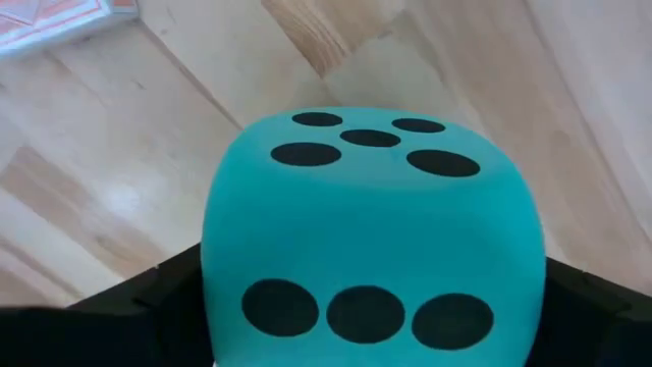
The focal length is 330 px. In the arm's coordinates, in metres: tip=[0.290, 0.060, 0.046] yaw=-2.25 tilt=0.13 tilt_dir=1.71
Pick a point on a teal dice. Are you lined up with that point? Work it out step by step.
Teal dice: at (374, 255)
Spot straight below the gripper: (359, 170)
Gap right in the picture ≈ 0.002 m
Gap up in the picture ≈ 0.026 m (as if seen from straight overhead; perspective puts the point's pixel below the landing spot)
Picture right, in the arm's axes = (cos(yaw), sin(yaw)) = (cos(-2.25), sin(-2.25)) = (-0.628, -0.778)
Picture up, in the arm's axes = (-sin(yaw), cos(yaw)) = (0.778, -0.628)
Move = gap right × picture right + gap up × picture up = 0.002 × (-0.628, -0.778) + 0.026 × (0.778, -0.628) = (0.019, -0.018) m
New position = tip + move = (0.290, 0.060) + (0.019, -0.018) = (0.309, 0.042) m
Length of the move = √(0.019² + (-0.018)²) = 0.026 m
Lined up (within 0.02 m)? 0.026 ≥ 0.02, so no
